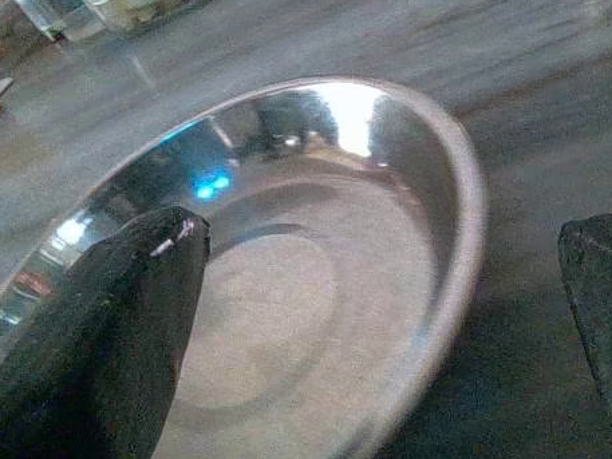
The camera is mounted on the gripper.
The actual distance between the surface at column 31, row 293 and the surface at column 285, row 262 is close to 92 mm.
Between the surface at column 568, row 311 and the surface at column 402, row 27, the distance is 160 mm.
From the lens, the surface at column 477, row 106 is about 161 mm away.
Of the surface at column 402, row 27 and the surface at column 31, row 293, the more distant from the viewpoint is the surface at column 402, row 27.
The surface at column 253, row 395 sits 133 mm from the camera.
The actual distance between the surface at column 477, row 106 and the surface at column 609, row 339 is close to 99 mm.
Of the two, the surface at column 609, row 339 and the surface at column 285, row 262, the one nearest the camera is the surface at column 609, row 339.
The surface at column 568, row 311 sits 100 mm from the camera.
